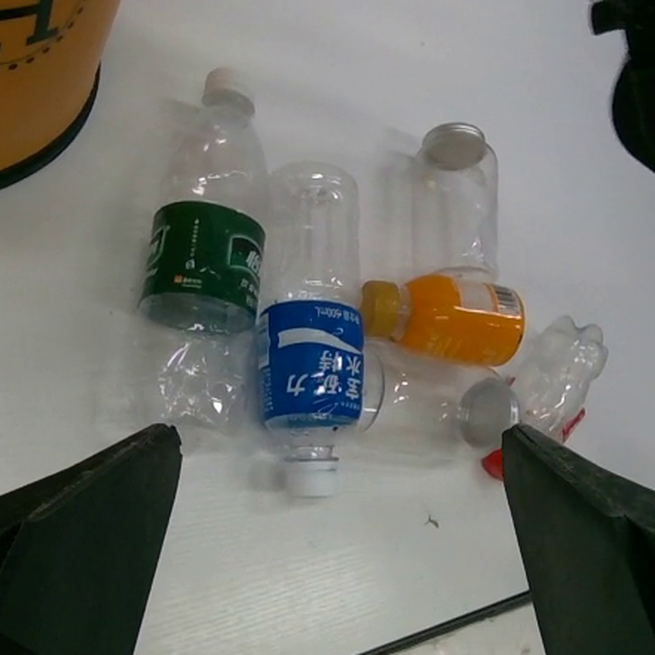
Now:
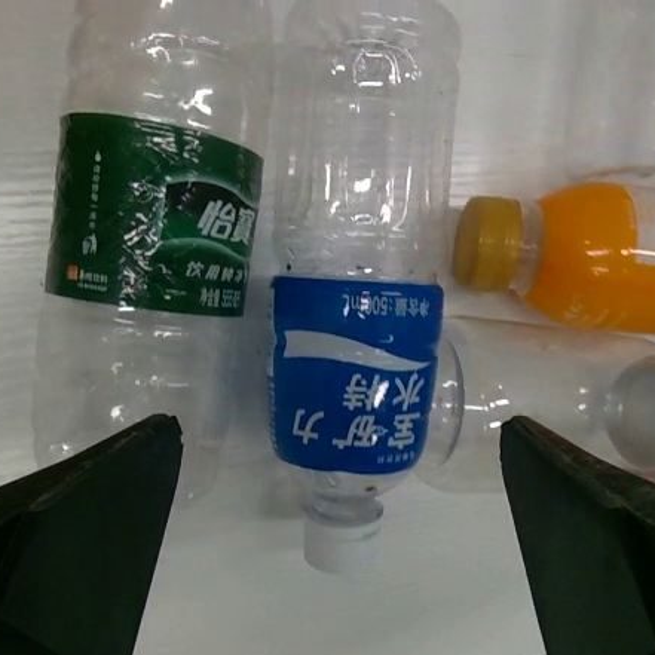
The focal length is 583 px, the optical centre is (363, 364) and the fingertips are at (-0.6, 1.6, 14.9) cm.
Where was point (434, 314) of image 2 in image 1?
[361, 327]
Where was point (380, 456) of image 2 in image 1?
[342, 402]
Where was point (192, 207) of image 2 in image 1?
[243, 251]
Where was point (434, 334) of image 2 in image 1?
[362, 340]
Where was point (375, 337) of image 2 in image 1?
[333, 329]
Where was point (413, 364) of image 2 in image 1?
[354, 350]
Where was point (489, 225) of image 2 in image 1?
[380, 294]
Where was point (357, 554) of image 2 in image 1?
[324, 481]
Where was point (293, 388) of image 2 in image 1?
[285, 365]
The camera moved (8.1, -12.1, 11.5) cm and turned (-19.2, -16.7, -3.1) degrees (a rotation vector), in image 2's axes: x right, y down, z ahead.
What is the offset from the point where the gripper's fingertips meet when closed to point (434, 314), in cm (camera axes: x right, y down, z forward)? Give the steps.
In image 1: (361, 327)
Lens distortion: small
Without the rotation = (361, 327) rotated by (19.2, 16.7, 3.1) degrees = (553, 115)
Shift in y = 115 − 314 = -199 px
Pixels from centre = 115 − 364 = -249 px
Depth = (focal length × move down − pixels from centre × move ahead) / shift = (583 × (-12.1) − (-249) × 11.5) / (-199) = (-7054.3 − (-2863.5)) / (-199) = -4190.8 / (-199) = 21.1 cm
Right of the camera = (x − centre x) × depth / focal length = (434 − 363) × 21.1 / 583 = 2.6 cm
Down from the camera = (y − centre y) × depth / focal length = (314 − 364) × 21.1 / 583 = -1.8 cm
From the fingertips = (right, down, depth) − fingertips = (2.6, -1.8, 21.1) − (-0.6, 1.6, 14.9) = (3.2, -3.4, 6.2) cm
Between the fingers? no
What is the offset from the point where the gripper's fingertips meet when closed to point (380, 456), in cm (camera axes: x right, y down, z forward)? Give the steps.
In image 1: (342, 402)
Lens distortion: small
Without the rotation = (342, 402) rotated by (19.2, 16.7, 3.1) degrees = (523, 203)
Shift in y = 203 − 456 = -253 px
Pixels from centre = 203 − 364 = -161 px
Depth = (focal length × move down − pixels from centre × move ahead) / shift = (583 × (-12.1) − (-161) × 11.5) / (-253) = (-7054.3 − (-1851.5)) / (-253) = -5202.8 / (-253) = 20.6 cm
Right of the camera = (x − centre x) × depth / focal length = (380 − 363) × 20.6 / 583 = 0.6 cm
Down from the camera = (y − centre y) × depth / focal length = (456 − 364) × 20.6 / 583 = 3.3 cm
From the fingertips = (right, down, depth) − fingertips = (0.6, 3.3, 20.6) − (-0.6, 1.6, 14.9) = (1.2, 1.7, 5.7) cm
Between the fingers? no
